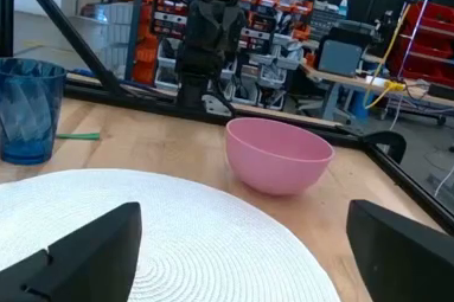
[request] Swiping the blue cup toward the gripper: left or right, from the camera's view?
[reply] right
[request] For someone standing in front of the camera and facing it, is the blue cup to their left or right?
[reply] right
